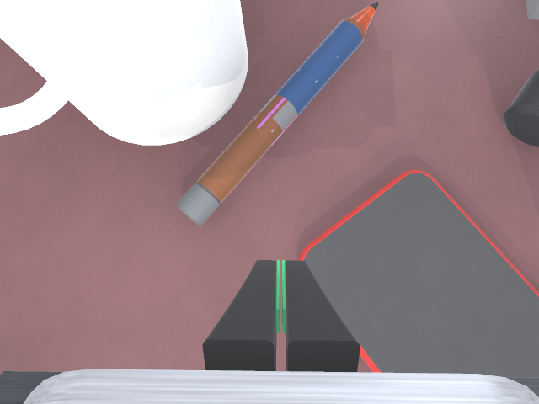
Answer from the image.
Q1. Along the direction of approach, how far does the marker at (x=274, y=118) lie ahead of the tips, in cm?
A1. 7.0 cm

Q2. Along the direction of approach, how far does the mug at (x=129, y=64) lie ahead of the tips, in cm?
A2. 3.2 cm

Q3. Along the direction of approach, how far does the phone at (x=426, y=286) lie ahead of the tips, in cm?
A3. 3.0 cm

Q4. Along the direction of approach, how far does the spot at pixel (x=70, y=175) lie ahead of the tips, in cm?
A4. 6.8 cm

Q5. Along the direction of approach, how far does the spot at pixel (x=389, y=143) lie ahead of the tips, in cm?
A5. 7.6 cm

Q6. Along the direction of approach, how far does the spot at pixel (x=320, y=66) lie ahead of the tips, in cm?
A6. 8.5 cm

